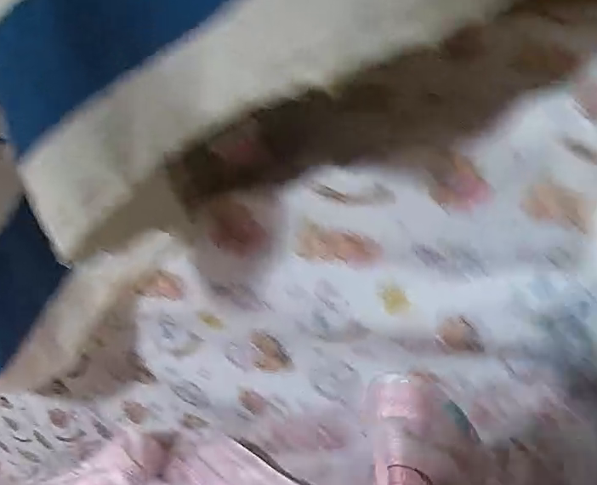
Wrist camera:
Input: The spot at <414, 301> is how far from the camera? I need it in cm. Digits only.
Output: 27.8
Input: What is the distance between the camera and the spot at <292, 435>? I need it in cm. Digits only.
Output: 32.3
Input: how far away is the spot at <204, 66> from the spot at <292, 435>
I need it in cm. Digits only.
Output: 23.1
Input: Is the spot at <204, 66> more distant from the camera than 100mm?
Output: Yep.
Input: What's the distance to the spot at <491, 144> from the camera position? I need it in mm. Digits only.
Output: 233
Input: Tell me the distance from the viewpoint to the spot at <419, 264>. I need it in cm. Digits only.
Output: 26.9
